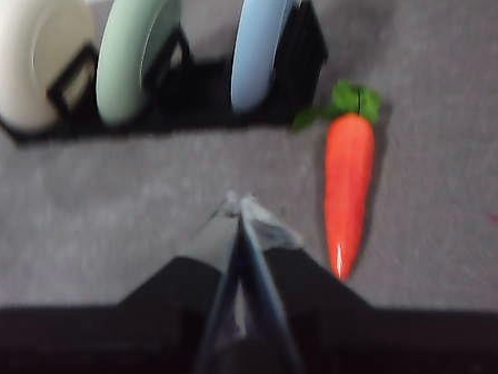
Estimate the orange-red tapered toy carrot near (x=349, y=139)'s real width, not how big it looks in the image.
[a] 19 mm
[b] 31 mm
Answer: [b] 31 mm
